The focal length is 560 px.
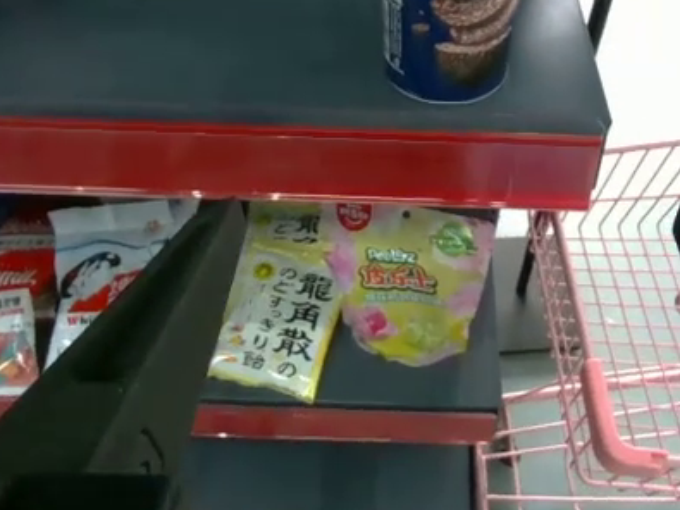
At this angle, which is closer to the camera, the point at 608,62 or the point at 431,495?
the point at 431,495

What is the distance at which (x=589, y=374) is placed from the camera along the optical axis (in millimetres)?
402

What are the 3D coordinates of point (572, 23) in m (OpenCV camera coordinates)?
(0.132, -0.132, 0.302)

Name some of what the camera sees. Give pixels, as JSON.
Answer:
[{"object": "pink cart", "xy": [663, 376]}]

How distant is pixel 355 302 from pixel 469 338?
0.16 m

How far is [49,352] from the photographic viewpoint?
69.0 cm

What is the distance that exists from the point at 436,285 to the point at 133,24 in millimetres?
339

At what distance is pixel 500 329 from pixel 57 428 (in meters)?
1.18

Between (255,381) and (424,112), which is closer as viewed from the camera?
(424,112)

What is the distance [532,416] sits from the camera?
105.0cm

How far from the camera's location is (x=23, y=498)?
0.224 ft

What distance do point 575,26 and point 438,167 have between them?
0.12 m

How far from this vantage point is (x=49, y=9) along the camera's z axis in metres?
0.36

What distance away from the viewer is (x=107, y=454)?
3.01 inches

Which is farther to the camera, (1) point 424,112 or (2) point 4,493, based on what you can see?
(1) point 424,112

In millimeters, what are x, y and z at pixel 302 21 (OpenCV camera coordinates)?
(-22, -136, 328)

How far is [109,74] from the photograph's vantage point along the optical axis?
0.31m

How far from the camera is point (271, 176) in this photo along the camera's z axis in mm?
290
